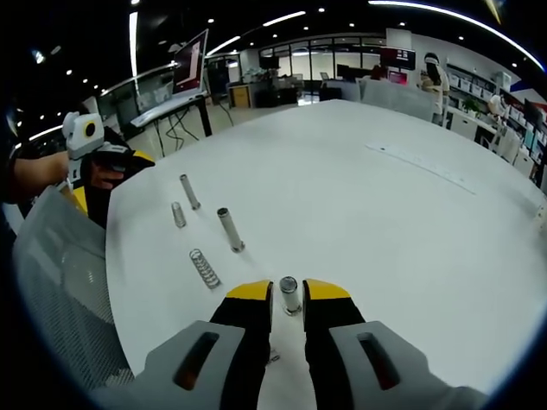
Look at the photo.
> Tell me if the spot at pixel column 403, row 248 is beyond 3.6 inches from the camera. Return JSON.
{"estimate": true}
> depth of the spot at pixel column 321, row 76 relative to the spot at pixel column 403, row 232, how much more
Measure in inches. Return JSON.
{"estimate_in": 148.6}
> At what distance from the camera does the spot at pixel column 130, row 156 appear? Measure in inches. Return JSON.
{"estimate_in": 9.5}
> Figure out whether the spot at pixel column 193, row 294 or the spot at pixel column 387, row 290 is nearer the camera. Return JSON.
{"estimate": "spot at pixel column 387, row 290"}
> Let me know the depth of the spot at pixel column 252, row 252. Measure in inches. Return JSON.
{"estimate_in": 7.9}
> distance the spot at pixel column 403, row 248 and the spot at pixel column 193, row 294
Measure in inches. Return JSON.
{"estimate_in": 9.4}
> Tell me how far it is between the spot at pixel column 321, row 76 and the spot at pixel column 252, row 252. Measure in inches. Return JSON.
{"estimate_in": 210.0}
